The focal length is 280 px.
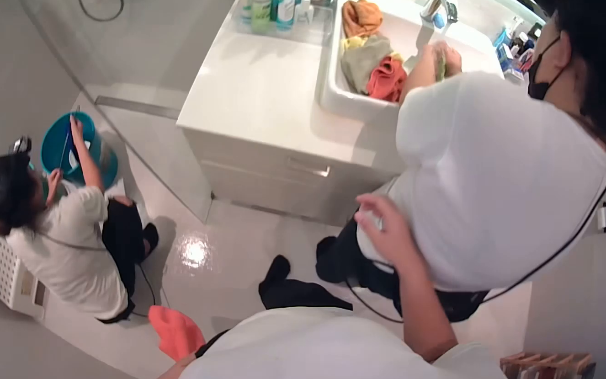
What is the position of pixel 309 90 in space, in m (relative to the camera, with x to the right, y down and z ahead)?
(0.018, -0.235, 0.642)

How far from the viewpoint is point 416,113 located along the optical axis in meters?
0.390

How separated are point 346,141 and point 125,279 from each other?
3.224 ft

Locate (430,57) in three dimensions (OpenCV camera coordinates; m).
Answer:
(0.324, -0.312, 0.584)

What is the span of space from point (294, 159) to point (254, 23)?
1.280ft

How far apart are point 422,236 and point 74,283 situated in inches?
40.08

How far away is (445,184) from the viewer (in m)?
0.309

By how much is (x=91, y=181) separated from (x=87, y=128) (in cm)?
28.9

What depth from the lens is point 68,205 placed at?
633 millimetres

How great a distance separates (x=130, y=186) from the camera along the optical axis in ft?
4.284

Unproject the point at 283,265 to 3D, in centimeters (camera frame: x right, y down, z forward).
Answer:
(-8.6, 34.9, 125.8)

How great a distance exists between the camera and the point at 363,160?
2.008 feet

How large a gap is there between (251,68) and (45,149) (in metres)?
1.161

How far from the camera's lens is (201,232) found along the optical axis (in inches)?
49.89

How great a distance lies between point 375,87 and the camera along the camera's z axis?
0.618 meters

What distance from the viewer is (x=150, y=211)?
4.196 feet

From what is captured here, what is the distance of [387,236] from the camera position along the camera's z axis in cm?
40.6

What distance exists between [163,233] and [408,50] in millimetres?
1309
